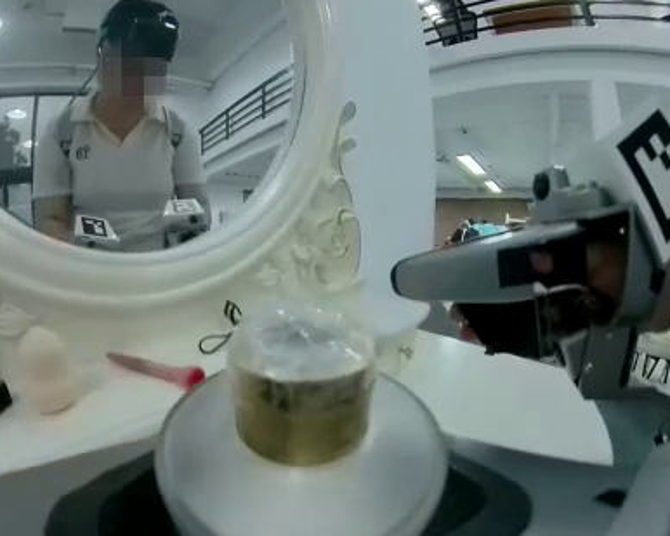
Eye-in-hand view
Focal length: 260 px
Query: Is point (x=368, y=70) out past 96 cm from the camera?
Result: no
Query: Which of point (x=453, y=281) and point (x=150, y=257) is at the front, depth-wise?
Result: point (x=453, y=281)
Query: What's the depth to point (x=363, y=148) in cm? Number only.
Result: 45.5
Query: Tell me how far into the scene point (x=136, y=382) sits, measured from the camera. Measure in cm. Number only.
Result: 15.4
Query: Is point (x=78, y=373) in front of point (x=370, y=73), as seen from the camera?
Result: yes
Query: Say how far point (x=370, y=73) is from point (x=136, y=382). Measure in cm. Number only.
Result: 60.8
